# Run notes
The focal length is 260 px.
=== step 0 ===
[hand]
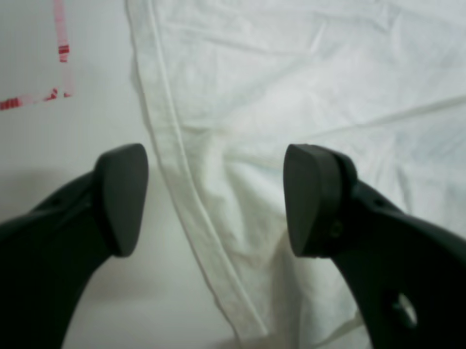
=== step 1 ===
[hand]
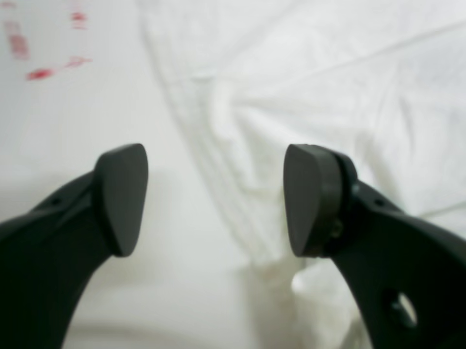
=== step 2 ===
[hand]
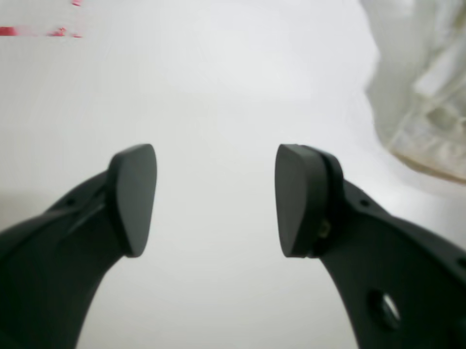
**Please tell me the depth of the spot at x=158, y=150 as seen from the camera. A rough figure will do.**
~217 millimeters

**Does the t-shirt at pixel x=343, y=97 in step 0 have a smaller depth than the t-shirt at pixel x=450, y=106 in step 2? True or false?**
true

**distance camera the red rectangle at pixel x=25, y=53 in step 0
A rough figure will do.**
~225 millimeters

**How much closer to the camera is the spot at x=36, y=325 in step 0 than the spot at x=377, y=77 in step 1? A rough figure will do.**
120 millimeters

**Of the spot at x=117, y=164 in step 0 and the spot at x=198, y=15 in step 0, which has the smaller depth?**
the spot at x=117, y=164 in step 0

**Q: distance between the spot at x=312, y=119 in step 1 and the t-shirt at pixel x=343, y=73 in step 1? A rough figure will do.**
~37 millimeters

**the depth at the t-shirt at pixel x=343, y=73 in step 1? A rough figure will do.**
~186 millimeters

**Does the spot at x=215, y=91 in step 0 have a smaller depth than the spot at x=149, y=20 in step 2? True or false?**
true

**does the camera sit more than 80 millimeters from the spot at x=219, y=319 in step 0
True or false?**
true

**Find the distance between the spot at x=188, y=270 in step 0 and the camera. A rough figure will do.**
~186 millimeters

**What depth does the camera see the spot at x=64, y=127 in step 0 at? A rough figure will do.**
~213 millimeters

